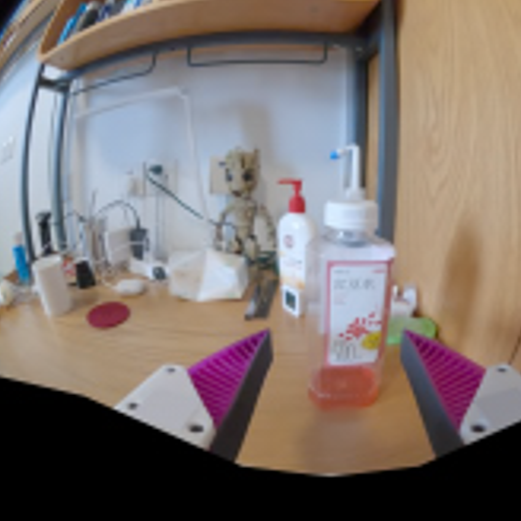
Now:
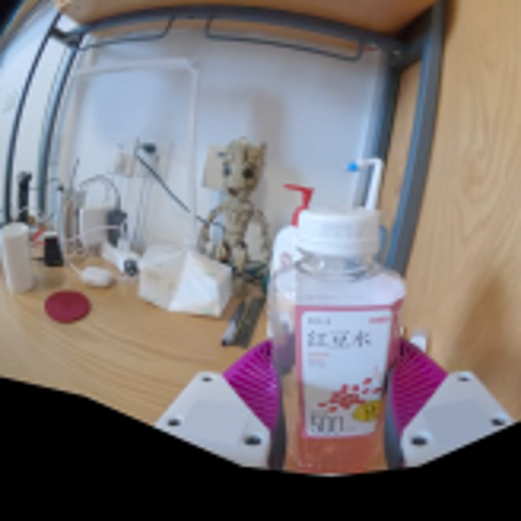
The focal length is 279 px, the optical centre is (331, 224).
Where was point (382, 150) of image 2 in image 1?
[361, 136]
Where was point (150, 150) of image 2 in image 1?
[158, 171]
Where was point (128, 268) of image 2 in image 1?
[157, 274]
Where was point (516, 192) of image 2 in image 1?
[462, 154]
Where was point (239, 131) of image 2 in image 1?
[234, 141]
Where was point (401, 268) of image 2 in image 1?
[389, 234]
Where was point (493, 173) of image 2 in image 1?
[445, 141]
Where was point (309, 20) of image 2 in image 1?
[276, 35]
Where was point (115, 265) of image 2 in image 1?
[144, 274]
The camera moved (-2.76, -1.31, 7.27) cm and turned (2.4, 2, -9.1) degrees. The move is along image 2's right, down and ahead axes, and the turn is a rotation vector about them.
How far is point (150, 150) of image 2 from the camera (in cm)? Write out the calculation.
Same point in image 1: (158, 171)
Lens distortion: too large to triangulate
Estimated depth ≈ 47.1 cm
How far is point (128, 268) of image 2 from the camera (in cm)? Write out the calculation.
Same point in image 1: (157, 274)
Lens distortion: too large to triangulate
Estimated depth ≈ 35.4 cm
